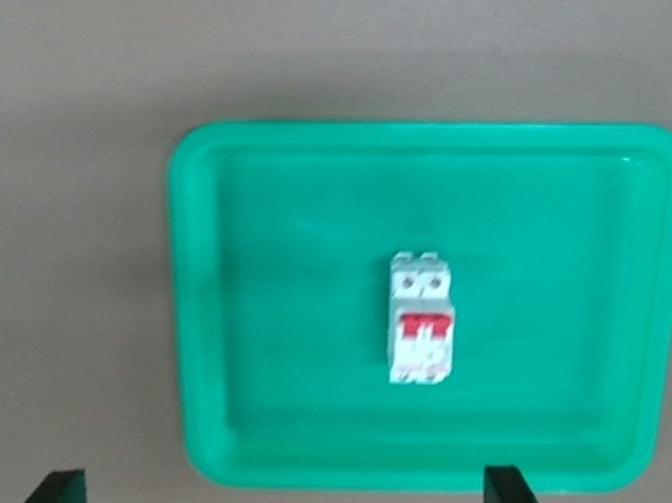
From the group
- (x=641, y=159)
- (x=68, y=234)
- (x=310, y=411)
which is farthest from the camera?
(x=310, y=411)

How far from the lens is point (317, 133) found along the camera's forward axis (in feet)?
1.397

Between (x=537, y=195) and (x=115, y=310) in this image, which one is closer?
(x=537, y=195)

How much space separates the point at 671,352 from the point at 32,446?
483 mm

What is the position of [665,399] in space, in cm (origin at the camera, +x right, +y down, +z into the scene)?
(24.2, 10.8, 49.7)

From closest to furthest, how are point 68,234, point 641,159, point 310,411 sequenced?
point 641,159, point 68,234, point 310,411

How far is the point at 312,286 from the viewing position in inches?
18.80

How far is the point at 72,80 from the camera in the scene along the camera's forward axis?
43.8 cm

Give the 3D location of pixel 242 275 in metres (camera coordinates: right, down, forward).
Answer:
(-0.066, 0.017, 0.476)

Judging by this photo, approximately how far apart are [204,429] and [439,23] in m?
0.323

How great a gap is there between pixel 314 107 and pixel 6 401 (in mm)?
322

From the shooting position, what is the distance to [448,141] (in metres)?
0.429

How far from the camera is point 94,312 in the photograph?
0.486 m

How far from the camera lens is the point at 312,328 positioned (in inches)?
19.17

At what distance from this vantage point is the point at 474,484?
48.8 centimetres

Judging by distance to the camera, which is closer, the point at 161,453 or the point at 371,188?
the point at 371,188

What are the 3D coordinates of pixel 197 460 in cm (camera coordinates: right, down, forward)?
(-10.1, 15.1, 49.1)

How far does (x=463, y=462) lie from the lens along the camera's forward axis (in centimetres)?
49.5

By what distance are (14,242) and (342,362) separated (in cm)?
24.8

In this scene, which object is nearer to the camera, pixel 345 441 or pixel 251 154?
pixel 251 154

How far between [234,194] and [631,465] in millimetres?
338

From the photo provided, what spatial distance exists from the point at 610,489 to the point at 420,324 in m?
0.203

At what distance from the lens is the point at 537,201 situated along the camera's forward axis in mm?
456
